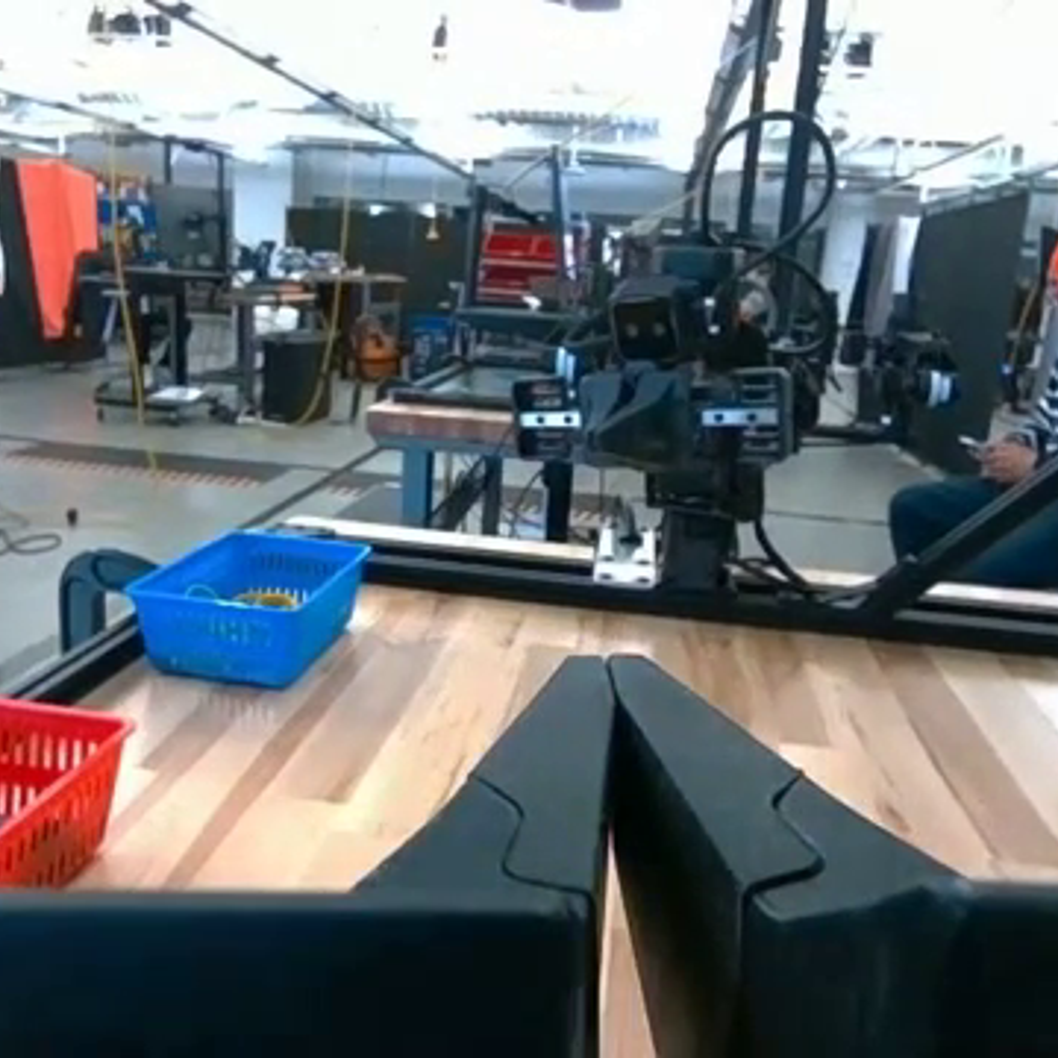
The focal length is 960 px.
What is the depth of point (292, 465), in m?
4.768
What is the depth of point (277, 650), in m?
0.574
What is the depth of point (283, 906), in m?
0.035
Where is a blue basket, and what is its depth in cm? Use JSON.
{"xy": [216, 636], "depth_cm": 57.5}
